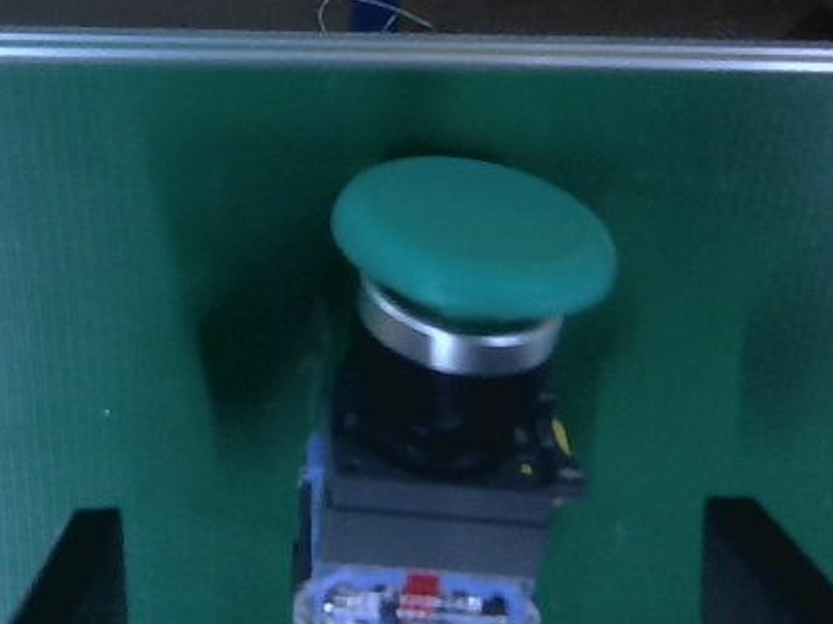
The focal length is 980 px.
| Up/down to aim the jaws at the green button (camera frame) | up |
| the green button left/right from fingers (cm; use signs: + is right) | +0.8 |
